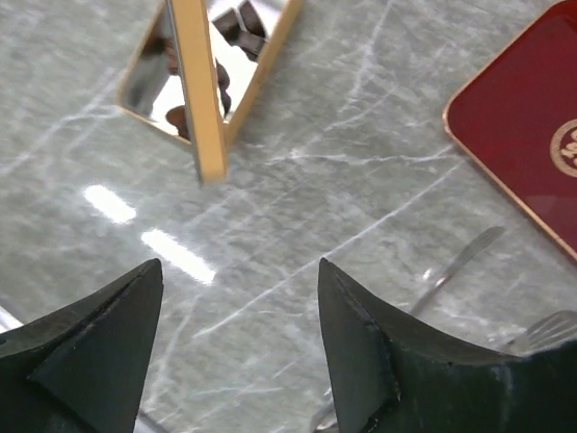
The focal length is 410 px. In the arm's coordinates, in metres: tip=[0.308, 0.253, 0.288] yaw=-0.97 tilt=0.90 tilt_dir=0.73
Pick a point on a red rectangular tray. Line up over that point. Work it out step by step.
Red rectangular tray: pixel (510, 118)
Going straight down, the gripper lands at: (291, 241)
Offset right in the image: about 0.210 m
Offset up in the image: about 0.118 m
Image right, in the arm's axes = (cos(yaw), sin(yaw)) = (cos(-0.97), sin(-0.97)) = (0.565, -0.825)
Image up, in the arm's axes = (-sin(yaw), cos(yaw)) = (0.825, 0.565)
Move = offset right * image right + offset up * image up = 0.210 * (0.565, -0.825) + 0.118 * (0.825, 0.565) = (0.216, -0.107) m
Goal = tip + move = (0.308, 0.253) + (0.216, -0.107) = (0.524, 0.146) m
Length of the move = sqrt(0.216^2 + (-0.107)^2) = 0.241 m
Lined up to begin with (within 0.02 m)? 0.241 >= 0.02, so no
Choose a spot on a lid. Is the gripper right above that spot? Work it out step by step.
Lid: pixel (201, 83)
Going straight down, the gripper lands at: (291, 241)
Offset right in the image: about -0.018 m
Offset up in the image: about 0.073 m
Image right, in the arm's axes = (cos(yaw), sin(yaw)) = (cos(-0.97), sin(-0.97)) = (0.565, -0.825)
Image up, in the arm's axes = (-sin(yaw), cos(yaw)) = (0.825, 0.565)
Move = offset right * image right + offset up * image up = -0.018 * (0.565, -0.825) + 0.073 * (0.825, 0.565) = (0.050, 0.056) m
Goal = tip + move = (0.308, 0.253) + (0.050, 0.056) = (0.358, 0.309) m
Length of the move = sqrt(0.050^2 + 0.056^2) = 0.075 m
Lined up (within 0.02 m)? 0.075 >= 0.02, so no
